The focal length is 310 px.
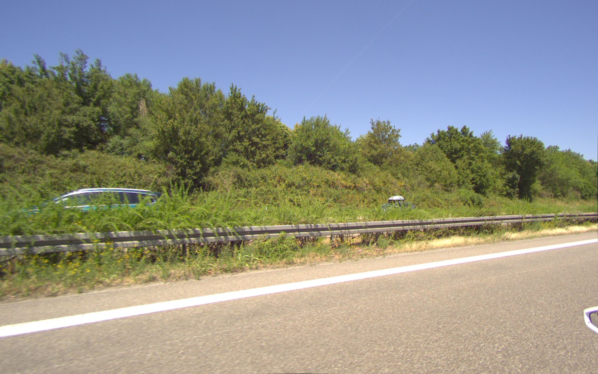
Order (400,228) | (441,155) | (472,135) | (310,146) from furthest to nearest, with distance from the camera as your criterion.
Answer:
1. (472,135)
2. (441,155)
3. (310,146)
4. (400,228)

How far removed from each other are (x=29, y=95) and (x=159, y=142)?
10.3 meters

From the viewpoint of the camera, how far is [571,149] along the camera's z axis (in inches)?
3125

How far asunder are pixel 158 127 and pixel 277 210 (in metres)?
23.4

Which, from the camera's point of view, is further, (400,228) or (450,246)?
(400,228)

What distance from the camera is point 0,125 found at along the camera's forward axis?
2408cm

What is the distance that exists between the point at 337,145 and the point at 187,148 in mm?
20940

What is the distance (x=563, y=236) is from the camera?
1130cm

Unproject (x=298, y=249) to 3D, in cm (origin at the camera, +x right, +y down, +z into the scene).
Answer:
(-6, 138, 729)

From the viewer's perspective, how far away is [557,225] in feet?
48.5

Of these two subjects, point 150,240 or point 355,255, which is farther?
point 355,255

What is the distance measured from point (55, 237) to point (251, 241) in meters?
3.54

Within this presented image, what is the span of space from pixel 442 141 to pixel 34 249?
59448mm

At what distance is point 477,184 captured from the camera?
51723 millimetres

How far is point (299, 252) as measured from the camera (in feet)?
23.4

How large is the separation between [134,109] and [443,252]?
34039mm

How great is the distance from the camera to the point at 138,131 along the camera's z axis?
2926cm

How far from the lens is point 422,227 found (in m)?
10.7

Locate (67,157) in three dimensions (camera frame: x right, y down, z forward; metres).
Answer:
(-18.84, -2.46, 24.69)

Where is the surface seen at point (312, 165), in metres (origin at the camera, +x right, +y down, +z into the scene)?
(1.42, -2.86, 39.22)

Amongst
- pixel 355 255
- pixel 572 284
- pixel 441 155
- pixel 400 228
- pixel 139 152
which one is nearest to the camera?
pixel 572 284

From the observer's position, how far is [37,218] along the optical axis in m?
5.20
